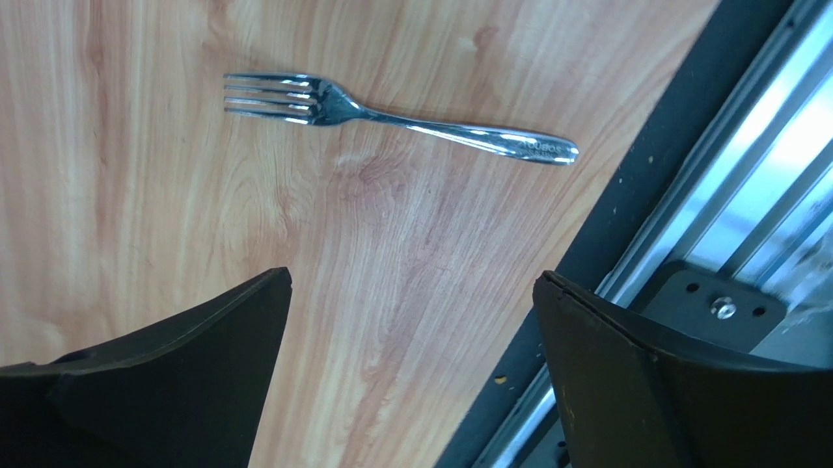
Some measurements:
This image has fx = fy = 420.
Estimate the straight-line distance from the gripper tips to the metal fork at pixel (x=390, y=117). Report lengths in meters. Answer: Around 0.091 m.
